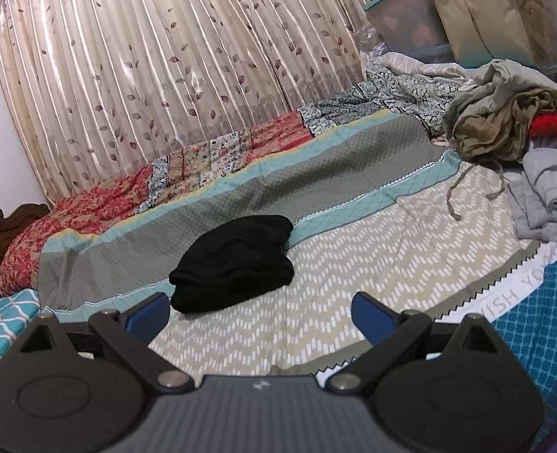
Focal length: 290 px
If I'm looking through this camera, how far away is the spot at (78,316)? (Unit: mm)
623 mm

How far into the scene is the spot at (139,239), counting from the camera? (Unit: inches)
30 in

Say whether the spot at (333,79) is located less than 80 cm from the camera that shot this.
no

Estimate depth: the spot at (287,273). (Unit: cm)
44 cm

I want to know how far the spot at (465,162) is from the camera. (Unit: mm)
471 mm

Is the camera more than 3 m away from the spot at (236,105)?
no

